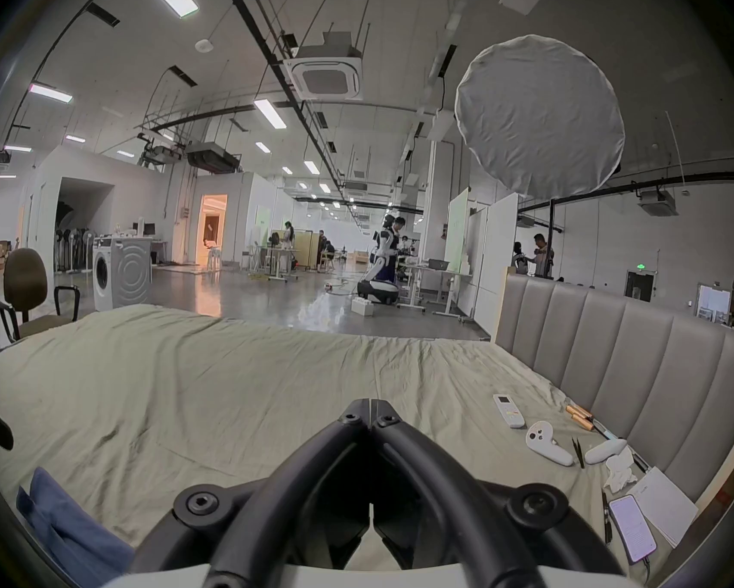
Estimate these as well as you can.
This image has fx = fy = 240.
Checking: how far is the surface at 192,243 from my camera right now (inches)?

Maybe 242.4 inches.

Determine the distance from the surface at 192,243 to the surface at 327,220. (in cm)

approx 430.9 centimeters

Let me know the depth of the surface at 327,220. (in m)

7.177 meters.

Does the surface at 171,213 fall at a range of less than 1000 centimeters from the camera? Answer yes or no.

Yes.

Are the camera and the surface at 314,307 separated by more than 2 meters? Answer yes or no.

Yes.

